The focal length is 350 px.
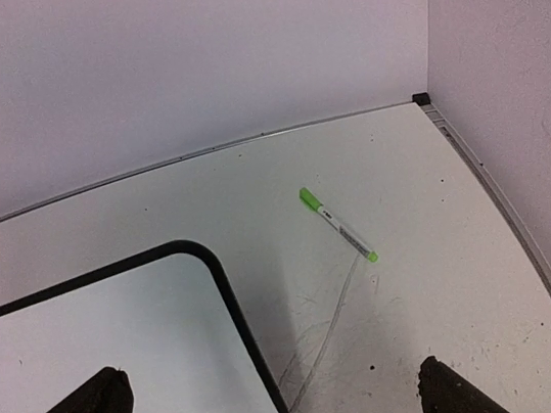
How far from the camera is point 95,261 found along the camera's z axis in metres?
0.462

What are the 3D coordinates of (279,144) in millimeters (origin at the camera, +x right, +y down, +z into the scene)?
(6, -96, 544)

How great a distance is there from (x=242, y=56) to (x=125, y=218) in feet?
1.002

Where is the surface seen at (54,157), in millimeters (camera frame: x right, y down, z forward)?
(-414, -93, 569)

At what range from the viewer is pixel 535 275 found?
29.8cm

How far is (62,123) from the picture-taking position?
525 millimetres

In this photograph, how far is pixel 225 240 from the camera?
1.418 ft

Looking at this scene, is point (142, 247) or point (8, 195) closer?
point (142, 247)

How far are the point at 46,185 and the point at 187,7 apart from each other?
0.450 meters

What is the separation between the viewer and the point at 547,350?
9.62 inches

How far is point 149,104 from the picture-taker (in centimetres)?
53.4

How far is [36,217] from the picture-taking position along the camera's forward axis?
1.918ft

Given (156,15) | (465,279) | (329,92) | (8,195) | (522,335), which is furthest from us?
(8,195)

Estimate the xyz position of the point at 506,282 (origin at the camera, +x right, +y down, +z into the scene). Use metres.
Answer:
(0.239, 0.077, 0.305)

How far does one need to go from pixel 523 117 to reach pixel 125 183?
0.601 metres

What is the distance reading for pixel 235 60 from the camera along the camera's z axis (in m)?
0.504

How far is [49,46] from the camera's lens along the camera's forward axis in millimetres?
428

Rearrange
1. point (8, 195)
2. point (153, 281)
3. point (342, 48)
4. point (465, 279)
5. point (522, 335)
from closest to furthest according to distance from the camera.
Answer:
1. point (153, 281)
2. point (522, 335)
3. point (465, 279)
4. point (342, 48)
5. point (8, 195)

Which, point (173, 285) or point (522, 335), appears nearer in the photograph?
point (173, 285)

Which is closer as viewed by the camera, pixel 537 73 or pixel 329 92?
pixel 537 73

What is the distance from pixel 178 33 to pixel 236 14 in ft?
0.291

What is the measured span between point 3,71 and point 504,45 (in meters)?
0.721

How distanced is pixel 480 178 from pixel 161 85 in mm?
486
